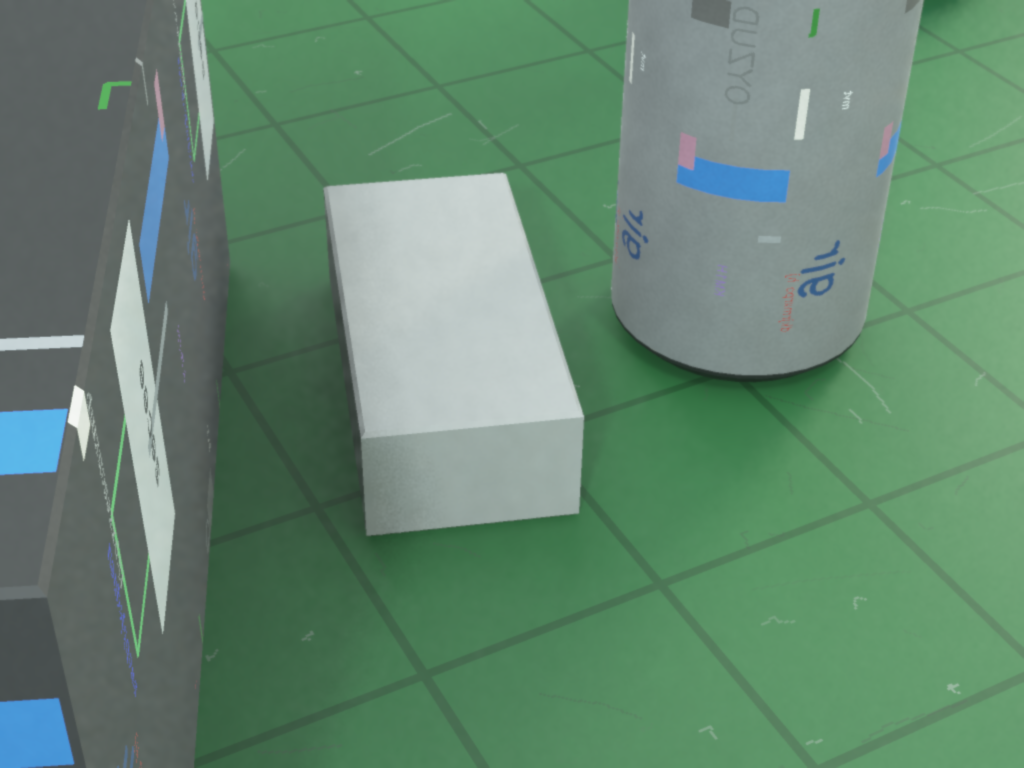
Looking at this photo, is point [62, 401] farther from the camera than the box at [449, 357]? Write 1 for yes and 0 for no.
0
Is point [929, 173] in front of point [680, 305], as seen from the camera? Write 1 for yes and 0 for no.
0
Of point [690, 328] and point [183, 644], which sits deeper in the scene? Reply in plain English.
My answer is point [690, 328].
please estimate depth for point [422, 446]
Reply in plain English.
Looks like 0.279 m.
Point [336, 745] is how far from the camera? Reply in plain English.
0.253 m from the camera.
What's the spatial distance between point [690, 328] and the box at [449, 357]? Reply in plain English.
Close to 0.053 m.
